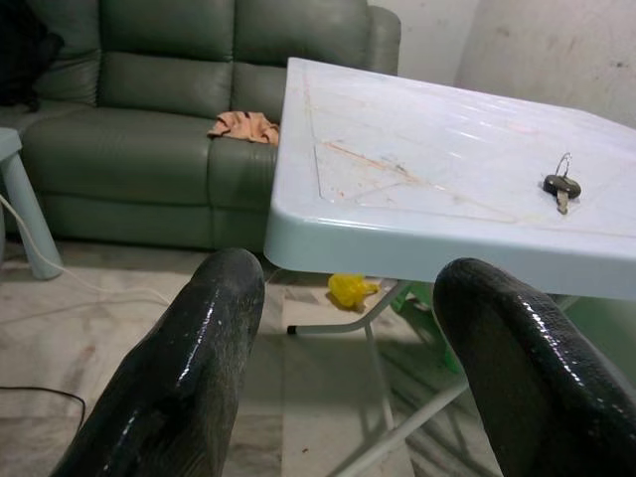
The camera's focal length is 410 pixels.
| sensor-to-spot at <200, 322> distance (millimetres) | 67 |
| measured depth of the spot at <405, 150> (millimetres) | 468 |
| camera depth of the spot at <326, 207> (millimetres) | 306 |
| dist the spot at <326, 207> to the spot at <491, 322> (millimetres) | 233 |
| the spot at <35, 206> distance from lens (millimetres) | 1152 |
